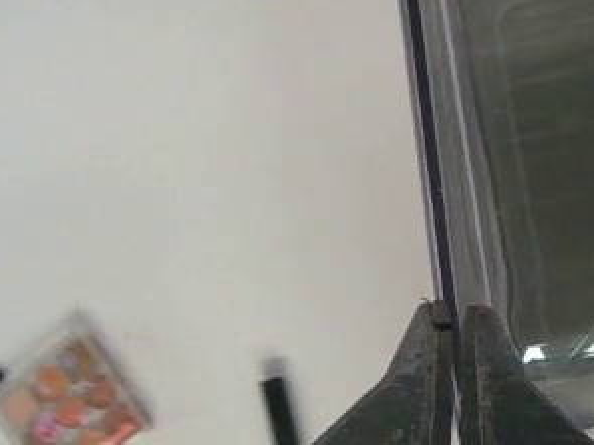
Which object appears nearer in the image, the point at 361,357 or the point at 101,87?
the point at 361,357

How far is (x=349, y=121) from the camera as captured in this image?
19.00 inches

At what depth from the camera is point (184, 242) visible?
0.501m

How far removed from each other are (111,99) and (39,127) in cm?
4.5

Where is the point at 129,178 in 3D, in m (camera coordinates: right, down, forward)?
(-0.090, -0.025, 0.513)

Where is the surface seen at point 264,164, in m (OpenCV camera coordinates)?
(-0.015, -0.032, 0.493)

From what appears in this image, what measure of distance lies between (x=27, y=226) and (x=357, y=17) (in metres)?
0.220

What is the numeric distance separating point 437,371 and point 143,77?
1.415 ft

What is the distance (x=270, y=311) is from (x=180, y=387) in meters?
0.065

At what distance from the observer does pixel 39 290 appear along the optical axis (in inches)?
20.48

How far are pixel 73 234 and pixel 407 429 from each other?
448 millimetres

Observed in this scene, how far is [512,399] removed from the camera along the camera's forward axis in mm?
97

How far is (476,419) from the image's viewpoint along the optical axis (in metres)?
0.093

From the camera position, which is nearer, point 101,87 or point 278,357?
point 278,357

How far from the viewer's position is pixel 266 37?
1.640ft

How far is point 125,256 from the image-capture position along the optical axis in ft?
1.670

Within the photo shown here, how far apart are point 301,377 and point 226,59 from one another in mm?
182

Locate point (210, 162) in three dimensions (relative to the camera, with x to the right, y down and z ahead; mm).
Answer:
(-45, -34, 501)

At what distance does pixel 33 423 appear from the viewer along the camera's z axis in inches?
20.07

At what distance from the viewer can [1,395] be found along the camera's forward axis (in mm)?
518
